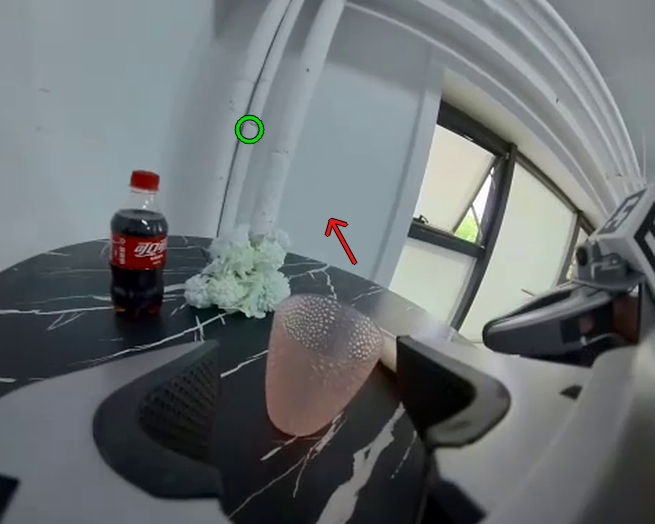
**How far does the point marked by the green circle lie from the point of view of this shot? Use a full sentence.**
The point marked by the green circle lies at roughly 57cm from the camera.

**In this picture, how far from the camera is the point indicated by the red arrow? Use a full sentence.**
The point indicated by the red arrow appears at a camera distance of 91cm.

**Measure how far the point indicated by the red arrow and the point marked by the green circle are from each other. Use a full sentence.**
In the real scene, the point indicated by the red arrow and the point marked by the green circle are separated by 50cm, point to point.

